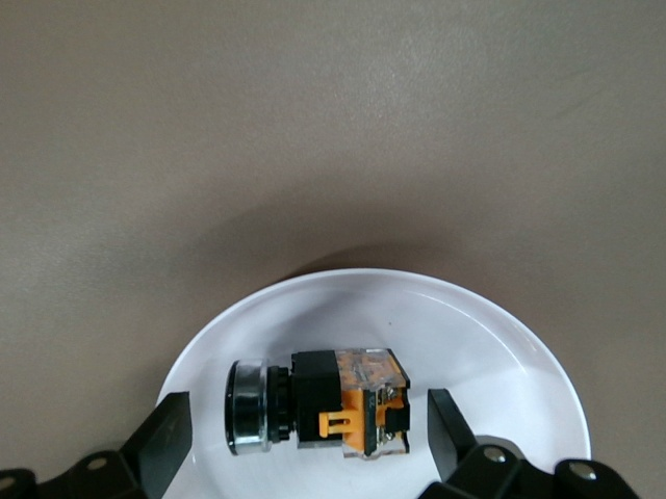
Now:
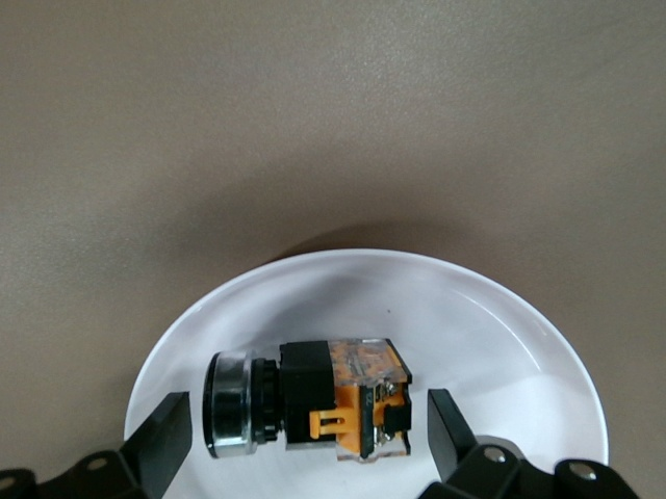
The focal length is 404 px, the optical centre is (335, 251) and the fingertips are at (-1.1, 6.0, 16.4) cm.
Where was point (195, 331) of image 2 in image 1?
[216, 341]
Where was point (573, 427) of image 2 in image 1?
[558, 427]
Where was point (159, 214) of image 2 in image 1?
[184, 236]
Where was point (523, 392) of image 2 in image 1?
[512, 394]
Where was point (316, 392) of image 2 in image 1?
[324, 395]
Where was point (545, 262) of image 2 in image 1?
[531, 279]
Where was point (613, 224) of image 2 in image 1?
[591, 244]
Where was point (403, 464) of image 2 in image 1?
[403, 462]
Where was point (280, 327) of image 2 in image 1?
[292, 338]
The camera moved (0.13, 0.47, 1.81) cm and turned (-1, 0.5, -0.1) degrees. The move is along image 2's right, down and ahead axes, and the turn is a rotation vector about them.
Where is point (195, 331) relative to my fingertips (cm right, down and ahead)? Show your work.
In image 1: (216, 341)
Lens distortion: small, but the shift is too small to rely on once the turn is undone
Depth ≈ 15.7 cm
Right of the camera = (x - centre x) * depth / focal length = (195 - 335) * 15.7 / 404 = -5.4 cm
Down from the camera = (y - centre y) * depth / focal length = (331 - 251) * 15.7 / 404 = 3.1 cm
Offset = (right, down, depth) - fingertips = (-5.4, 3.1, 15.7) - (-1.1, 6.0, 16.4) = (-4.3, -2.9, -0.7) cm
Between the fingers? no
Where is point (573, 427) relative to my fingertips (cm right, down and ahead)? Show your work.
In image 1: (558, 427)
Lens distortion: small
Without the rotation = (558, 427) rotated by (1, -0.5, 0.1) degrees = (552, 418)
Disparity in x = 552 - 573 = -21 px
Pixels from centre = 552 - 335 = 217 px
Depth = (focal length * move right - pixels from centre * move ahead) / disparity = (404 * 0.13 - 217 * 1.81) / (-21) = (52.52 - 392.77) / (-21) = -340.25 / (-21) = 16.2 cm
Right of the camera ≈ 9.7 cm
Down from the camera ≈ 7.2 cm
Offset = (right, down, depth) - fingertips = (9.7, 7.2, 16.2) - (-1.1, 6.0, 16.4) = (10.8, 1.2, -0.2) cm
Between the fingers? no
